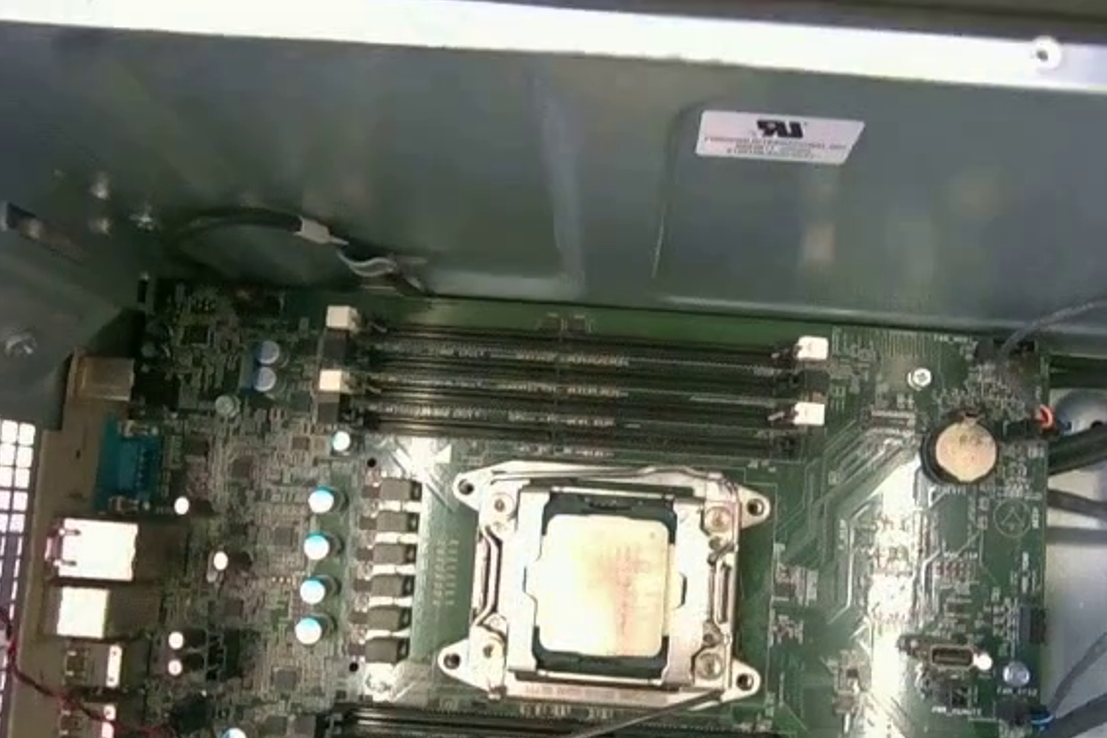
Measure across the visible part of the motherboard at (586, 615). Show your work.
Actual size ≈ 28.9 cm
Opposite edges: (156, 610), (1043, 621)
Apparent size = √((1043 - 156)² + (621 - 610)²) = 887 px
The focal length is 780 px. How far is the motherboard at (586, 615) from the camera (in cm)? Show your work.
Distance from the camera = focal length · actual size / apparent size = 780 · 28.9 / 887 = 25.4 cm
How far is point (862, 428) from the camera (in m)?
0.259
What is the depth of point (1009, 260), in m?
0.202
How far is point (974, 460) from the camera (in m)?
0.252
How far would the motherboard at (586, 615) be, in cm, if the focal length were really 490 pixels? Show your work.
Distance from the camera = focal length · actual size / apparent size = 490 · 28.9 / 887 = 16.0 cm
